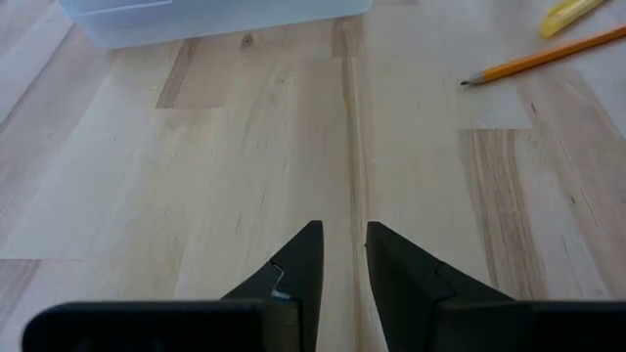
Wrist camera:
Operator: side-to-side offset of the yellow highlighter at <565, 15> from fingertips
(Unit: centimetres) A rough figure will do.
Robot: Close to 16 centimetres to the right.
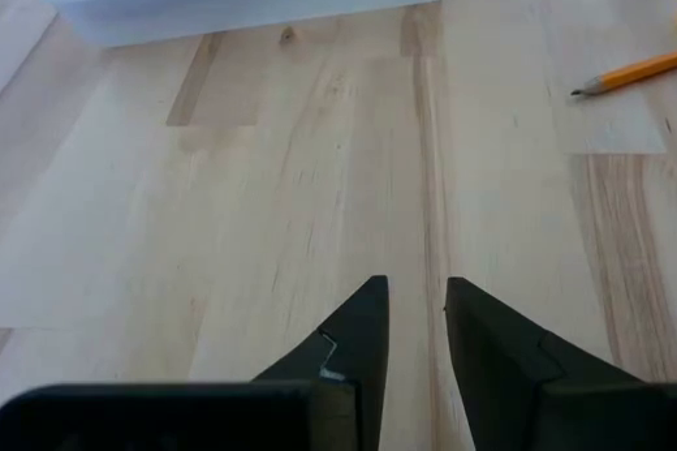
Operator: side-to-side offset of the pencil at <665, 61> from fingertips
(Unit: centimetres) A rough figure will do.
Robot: Close to 13 centimetres to the right.
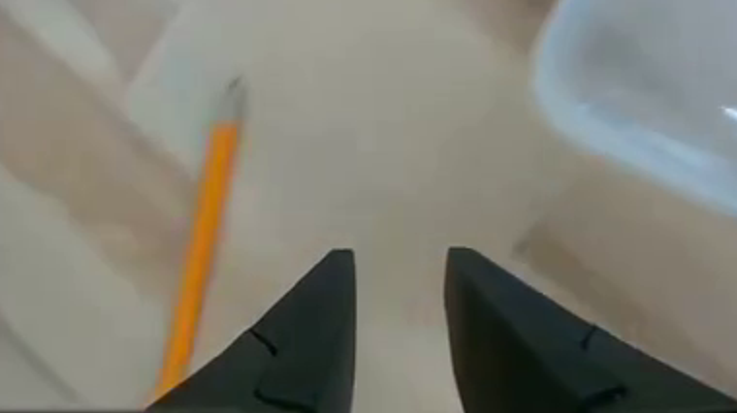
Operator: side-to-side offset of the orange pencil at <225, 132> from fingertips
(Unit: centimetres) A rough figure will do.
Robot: Close to 5 centimetres to the left.
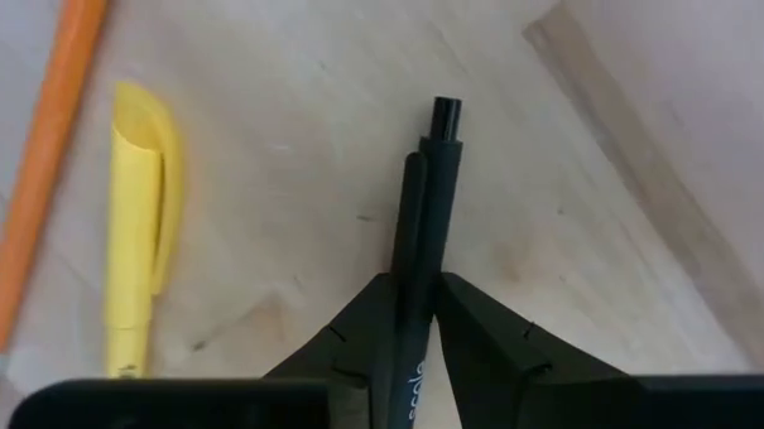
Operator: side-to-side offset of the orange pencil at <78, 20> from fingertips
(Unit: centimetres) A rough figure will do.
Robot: Close to 7 centimetres to the left.
